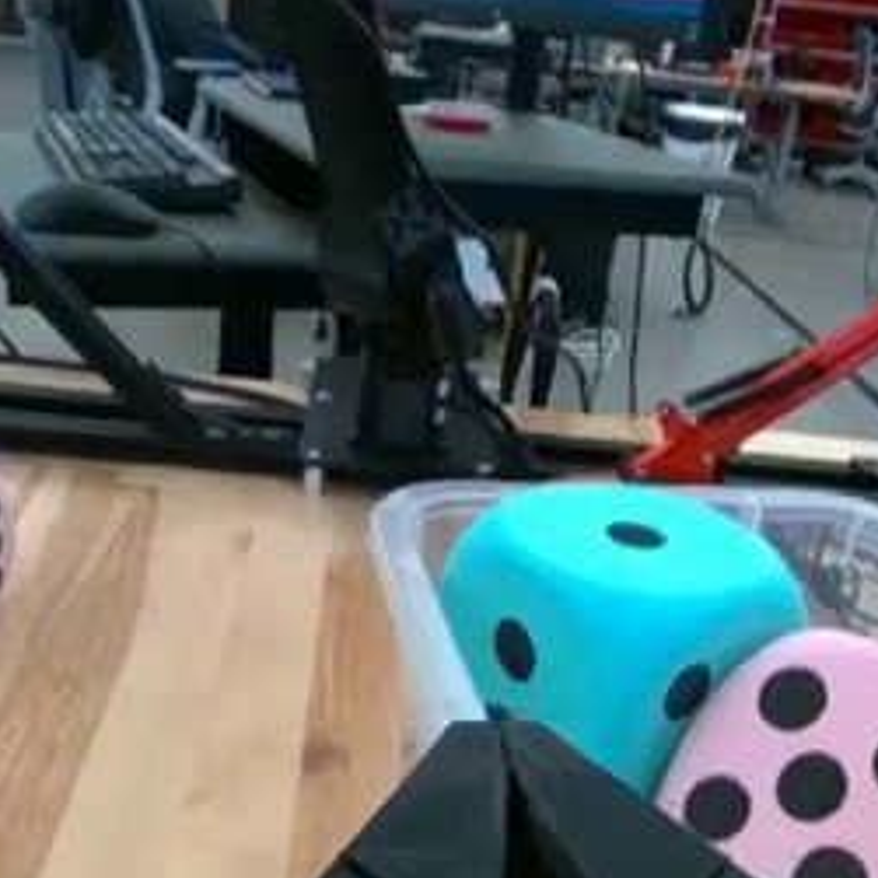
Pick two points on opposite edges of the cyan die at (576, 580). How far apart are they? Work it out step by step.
Actual span ~ 7.8 cm
Edges: (497, 507), (705, 699)
Span in the image = sqrt((705 - 497)**2 + (699 - 507)**2) = 283 px
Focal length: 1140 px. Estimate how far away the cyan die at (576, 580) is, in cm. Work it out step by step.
Distance from the camera = focal length * actual span / span in the image = 1140 * 7.8 / 283 = 31.4 cm
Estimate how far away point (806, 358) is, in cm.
60.9
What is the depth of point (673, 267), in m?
4.36
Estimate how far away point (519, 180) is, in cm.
110.6
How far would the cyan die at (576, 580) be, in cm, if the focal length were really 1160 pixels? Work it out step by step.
Distance from the camera = focal length * actual span / span in the image = 1160 * 7.8 / 283 = 32.0 cm
